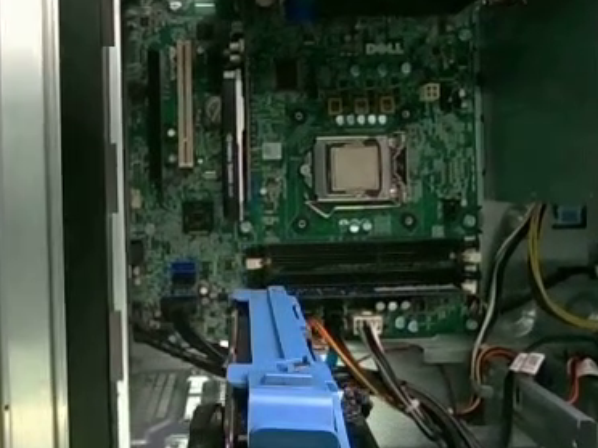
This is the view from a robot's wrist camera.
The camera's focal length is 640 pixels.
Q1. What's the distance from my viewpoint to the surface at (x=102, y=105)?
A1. From where the picture was taken, the surface at (x=102, y=105) is about 27.6 cm away.

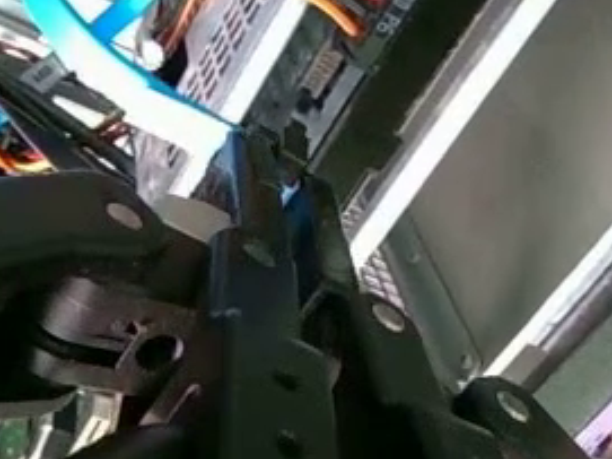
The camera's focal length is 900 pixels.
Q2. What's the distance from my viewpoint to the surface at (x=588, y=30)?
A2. From where the picture was taken, the surface at (x=588, y=30) is about 25.5 cm away.

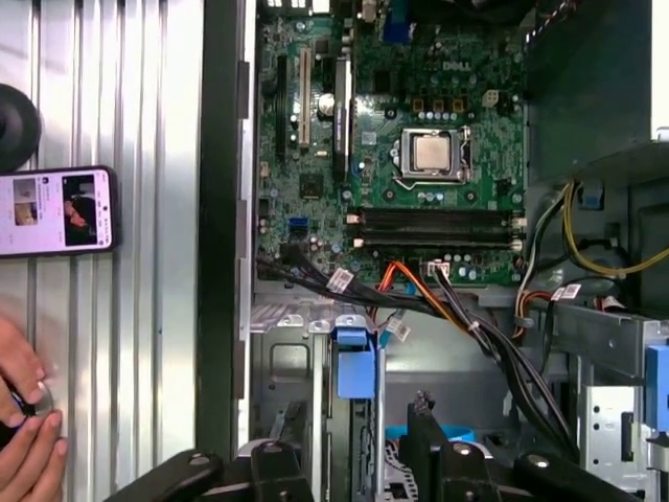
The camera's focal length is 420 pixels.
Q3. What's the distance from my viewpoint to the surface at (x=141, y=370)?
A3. From where the picture was taken, the surface at (x=141, y=370) is about 38.8 cm away.

